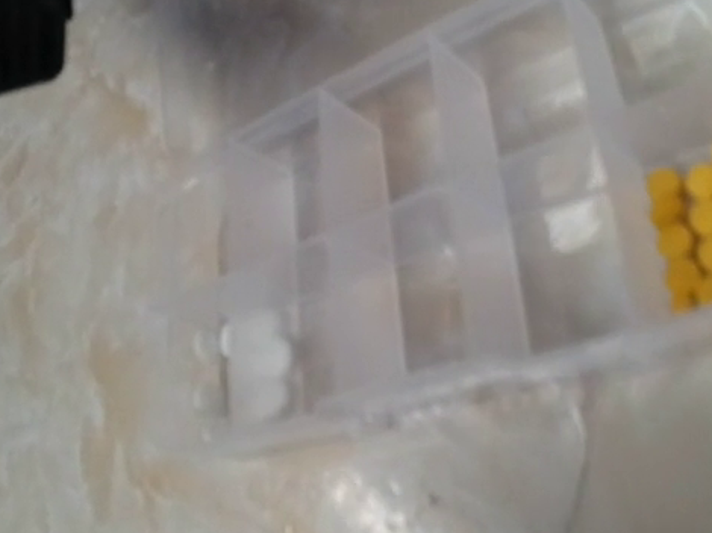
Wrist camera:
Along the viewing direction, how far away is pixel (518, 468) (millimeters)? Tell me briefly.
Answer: Pixel (518, 468) has a depth from the camera of 121 millimeters.
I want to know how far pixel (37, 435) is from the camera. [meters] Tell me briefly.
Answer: Relative to the camera, pixel (37, 435) sits at a depth of 0.214 meters.
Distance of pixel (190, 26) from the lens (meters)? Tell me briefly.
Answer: The distance from the camera to pixel (190, 26) is 0.221 meters.
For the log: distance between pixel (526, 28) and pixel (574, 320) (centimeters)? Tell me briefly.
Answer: As the crow flies, pixel (526, 28) to pixel (574, 320) is 5.9 centimeters.
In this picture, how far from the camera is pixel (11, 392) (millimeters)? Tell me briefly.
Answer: The range from the camera to pixel (11, 392) is 230 millimeters.
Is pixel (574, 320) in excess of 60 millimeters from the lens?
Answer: yep
